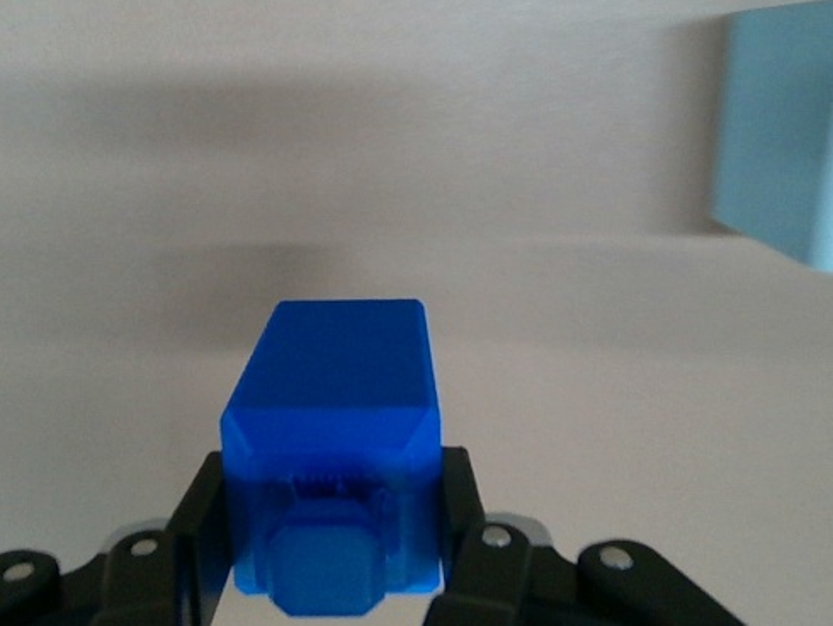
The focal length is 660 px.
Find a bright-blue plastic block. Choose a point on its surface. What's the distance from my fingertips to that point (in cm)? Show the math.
Where the fingertips would meet: at (342, 464), depth: about 15.5 cm
Bright-blue plastic block: at (332, 455), depth: about 13.3 cm
Ahead = object depth - fingertip depth = 13.3 - 15.5 = -2.2 cm
Right of the fingertips: about -0.1 cm
Down from the fingertips: about -1.0 cm
Distance = sqrt(ahead^2 + right^2 + down^2) = sqrt((-2.2)^2 + (-0.1)^2 + (-1.0)^2) = 2.4 cm
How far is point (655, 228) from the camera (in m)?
0.301
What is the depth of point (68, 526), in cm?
34.7
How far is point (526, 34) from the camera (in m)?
0.280
